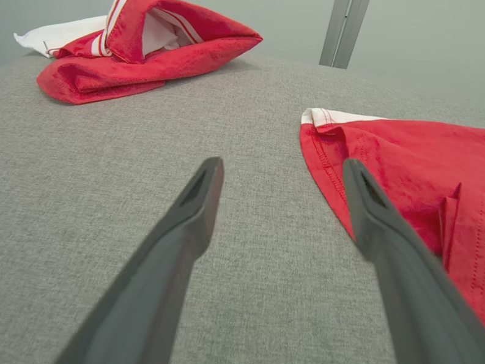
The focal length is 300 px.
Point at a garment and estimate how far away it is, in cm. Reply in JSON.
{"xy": [164, 40], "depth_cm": 32.4}
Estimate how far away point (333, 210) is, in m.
0.21
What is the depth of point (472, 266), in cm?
16.1
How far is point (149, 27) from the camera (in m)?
0.30
